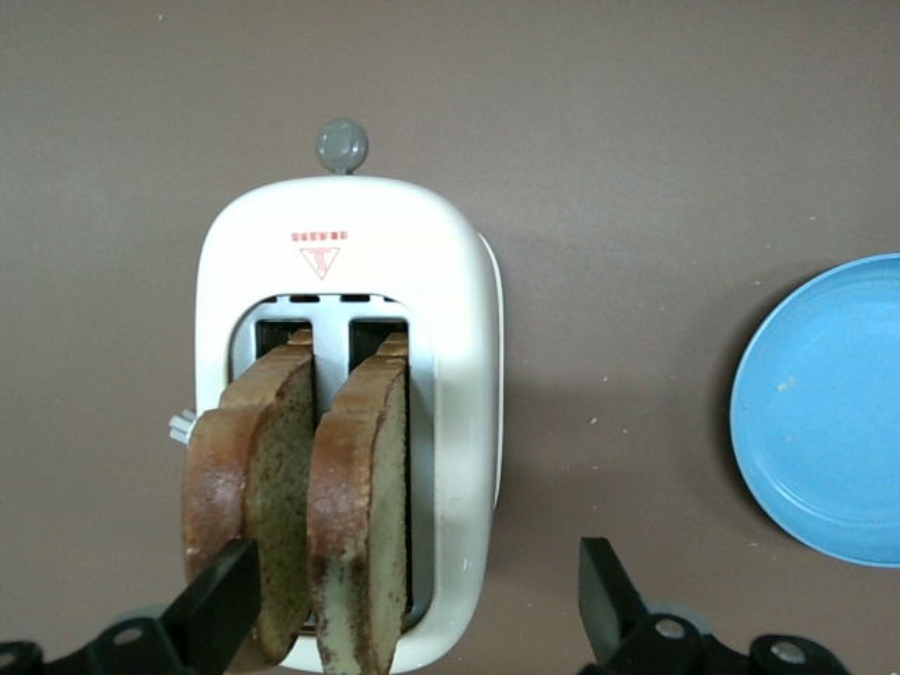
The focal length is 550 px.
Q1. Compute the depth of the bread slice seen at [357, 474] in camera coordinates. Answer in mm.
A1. The camera is 163 millimeters from the bread slice seen at [357, 474].

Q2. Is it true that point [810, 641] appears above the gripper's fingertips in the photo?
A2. No.

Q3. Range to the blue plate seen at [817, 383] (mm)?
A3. The camera is 355 millimeters from the blue plate seen at [817, 383].

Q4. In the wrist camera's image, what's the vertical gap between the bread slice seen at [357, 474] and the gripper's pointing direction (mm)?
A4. It's 23 millimeters up.

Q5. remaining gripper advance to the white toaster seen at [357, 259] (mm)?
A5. Still 65 millimeters.

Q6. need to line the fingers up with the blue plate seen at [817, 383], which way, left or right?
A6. I'm going with right.

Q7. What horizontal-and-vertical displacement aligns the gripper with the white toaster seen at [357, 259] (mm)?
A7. That's 29 millimeters to the left and 91 millimeters up.

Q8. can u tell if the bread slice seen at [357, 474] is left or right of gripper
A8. The answer is left.

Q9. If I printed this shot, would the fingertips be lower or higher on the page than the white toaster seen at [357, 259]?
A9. The fingertips are lower in the shot.

